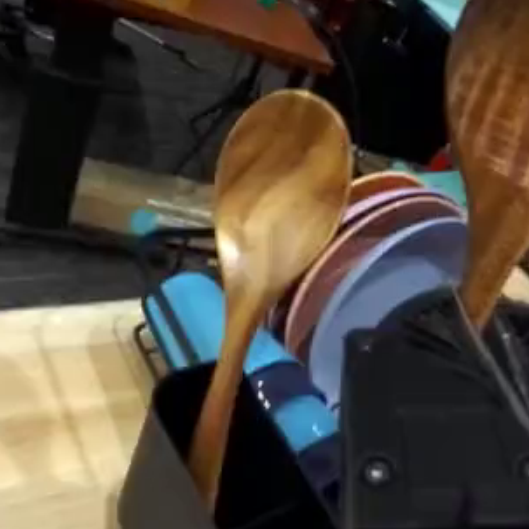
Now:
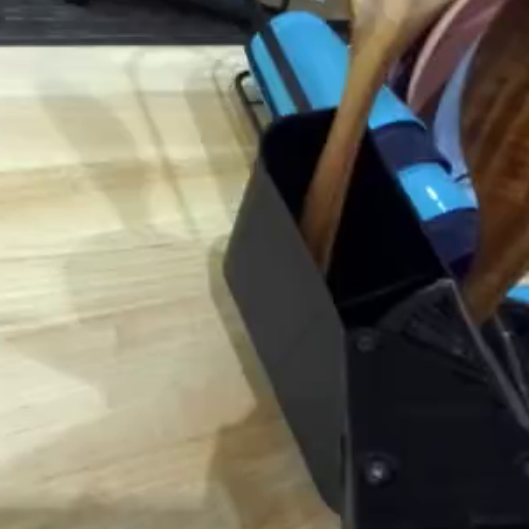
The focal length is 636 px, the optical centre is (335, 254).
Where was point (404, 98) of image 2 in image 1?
[281, 339]
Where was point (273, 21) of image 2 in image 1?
[164, 284]
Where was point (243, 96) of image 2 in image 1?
[141, 346]
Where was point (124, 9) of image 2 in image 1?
[30, 253]
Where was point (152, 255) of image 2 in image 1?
[50, 506]
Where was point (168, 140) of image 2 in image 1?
[70, 391]
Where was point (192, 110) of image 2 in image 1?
[94, 361]
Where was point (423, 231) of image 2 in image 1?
[295, 461]
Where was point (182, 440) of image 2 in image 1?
out of view
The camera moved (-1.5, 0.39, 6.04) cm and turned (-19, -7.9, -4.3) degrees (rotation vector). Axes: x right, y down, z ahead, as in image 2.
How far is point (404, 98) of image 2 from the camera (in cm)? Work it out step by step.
In image 1: (281, 339)
Lens distortion: small
Without the rotation = (281, 339) rotated by (19, 7.9, 4.3) degrees = (371, 125)
Disparity in x = 371 - 404 = -33 px
Pixels from centre = 371 - 335 = 36 px
Depth = (focal length * move right - pixels from centre * move ahead) / disparity = (636 * (-1.5) - 36 * 6.04) / (-33) = (-954 - 217.44) / (-33) = -1171.44 / (-33) = 35.5 cm
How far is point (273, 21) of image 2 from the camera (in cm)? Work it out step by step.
In image 1: (164, 284)
Lens distortion: small
Without the rotation = (164, 284) rotated by (19, 7.9, 4.3) degrees = (257, 60)
Disparity in y = 60 - 21 = 39 px
Pixels from centre = 60 - 254 = -194 px
Depth = (focal length * move down - pixels from centre * move ahead) / disparity = (636 * 0.39 - (-194) * 6.04) / 39 = (248.04 - (-1171.76)) / 39 = 1419.8 / 39 = 36.4 cm
